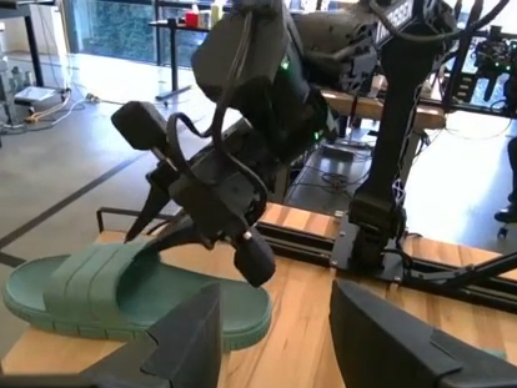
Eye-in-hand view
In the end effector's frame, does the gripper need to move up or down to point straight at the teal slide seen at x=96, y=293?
down

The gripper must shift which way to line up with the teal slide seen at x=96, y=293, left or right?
left

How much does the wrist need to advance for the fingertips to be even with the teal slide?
8.9 in

